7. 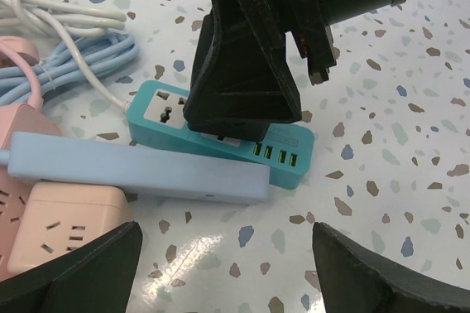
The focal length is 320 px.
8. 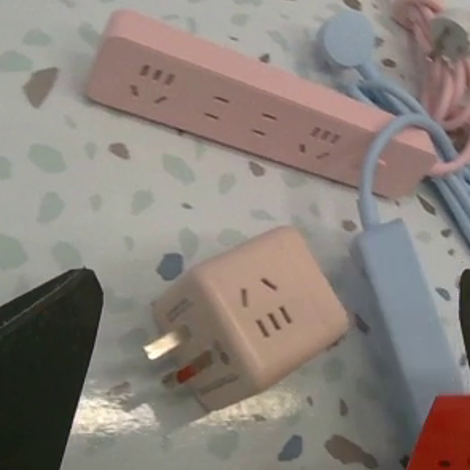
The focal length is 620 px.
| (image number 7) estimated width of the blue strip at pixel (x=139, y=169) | 32 millimeters. |
